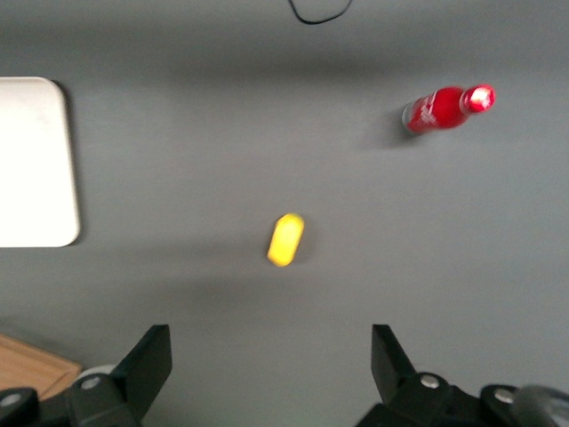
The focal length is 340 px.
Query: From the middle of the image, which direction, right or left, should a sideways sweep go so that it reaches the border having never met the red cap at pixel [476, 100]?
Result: left
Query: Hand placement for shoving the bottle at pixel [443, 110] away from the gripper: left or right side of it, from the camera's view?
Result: left
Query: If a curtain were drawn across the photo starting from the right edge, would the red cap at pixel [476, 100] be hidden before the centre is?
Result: yes
